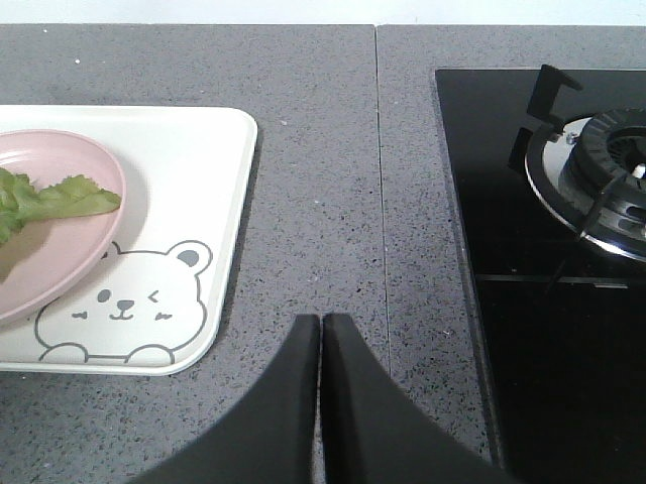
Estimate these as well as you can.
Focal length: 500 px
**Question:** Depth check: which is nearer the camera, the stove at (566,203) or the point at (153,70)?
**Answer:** The stove at (566,203).

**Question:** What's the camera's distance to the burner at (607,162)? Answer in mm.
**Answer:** 381 millimetres.

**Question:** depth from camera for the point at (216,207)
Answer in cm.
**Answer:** 40.7 centimetres.

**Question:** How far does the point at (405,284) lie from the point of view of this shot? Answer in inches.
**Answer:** 14.1 inches.

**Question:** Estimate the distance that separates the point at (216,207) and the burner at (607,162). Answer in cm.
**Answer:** 30.3 centimetres.

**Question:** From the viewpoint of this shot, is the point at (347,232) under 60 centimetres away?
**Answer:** Yes.

